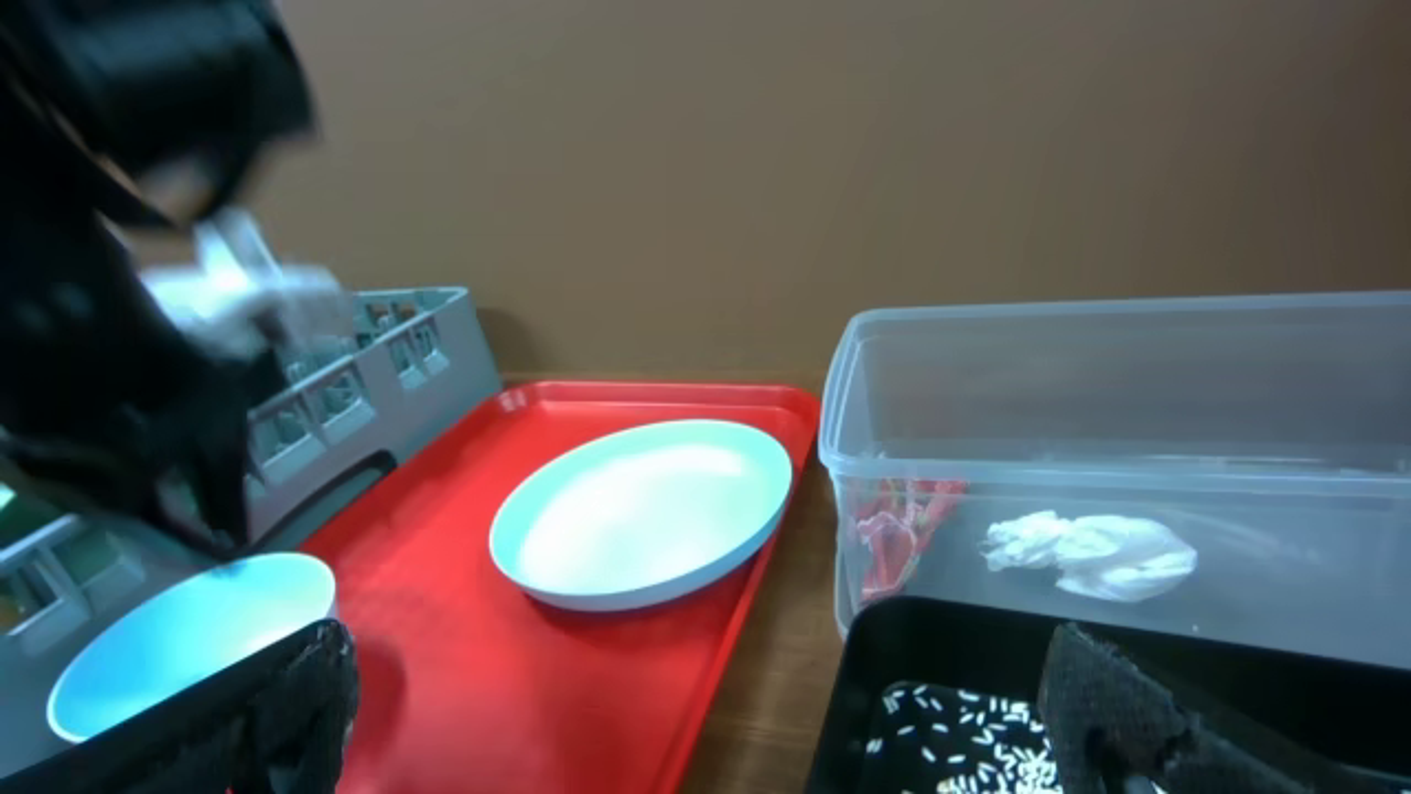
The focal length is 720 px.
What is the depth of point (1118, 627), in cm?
28.3
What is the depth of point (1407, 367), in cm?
36.5
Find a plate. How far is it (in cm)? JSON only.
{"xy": [649, 508], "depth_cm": 46.1}
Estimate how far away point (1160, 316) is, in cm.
38.8
